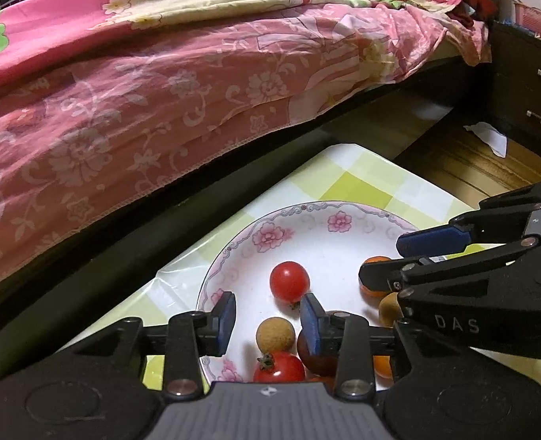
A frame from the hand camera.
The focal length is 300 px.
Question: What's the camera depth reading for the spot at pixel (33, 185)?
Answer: roughly 0.143 m

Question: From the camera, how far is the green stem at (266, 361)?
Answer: roughly 0.148 m

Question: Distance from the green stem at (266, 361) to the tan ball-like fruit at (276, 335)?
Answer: roughly 0.022 m

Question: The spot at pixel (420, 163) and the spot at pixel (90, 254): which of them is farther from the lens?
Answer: the spot at pixel (420, 163)

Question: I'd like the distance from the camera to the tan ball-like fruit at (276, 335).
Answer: roughly 0.168 m

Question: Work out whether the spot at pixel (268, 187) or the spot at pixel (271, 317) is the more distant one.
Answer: the spot at pixel (268, 187)

